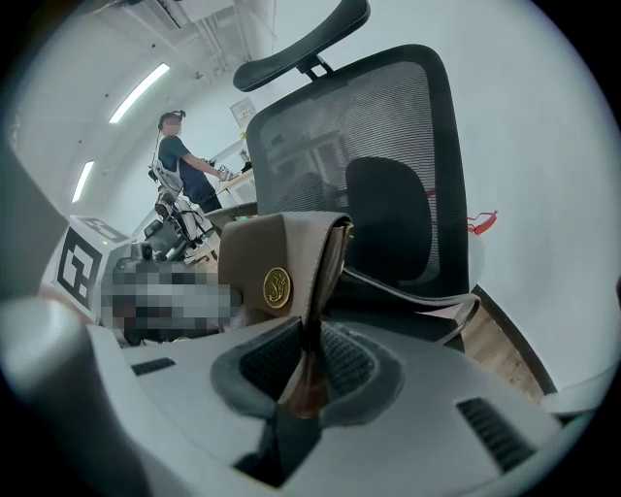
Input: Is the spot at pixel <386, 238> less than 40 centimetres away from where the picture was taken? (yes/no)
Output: Yes.
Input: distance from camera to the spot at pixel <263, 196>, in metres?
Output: 0.358 metres.
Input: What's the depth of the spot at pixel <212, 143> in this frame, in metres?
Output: 2.259 metres.
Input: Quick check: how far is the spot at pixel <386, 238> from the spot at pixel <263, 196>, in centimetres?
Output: 30.3 centimetres.
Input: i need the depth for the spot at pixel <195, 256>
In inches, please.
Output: 86.7 inches.
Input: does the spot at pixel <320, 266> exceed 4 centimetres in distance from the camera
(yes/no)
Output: Yes.
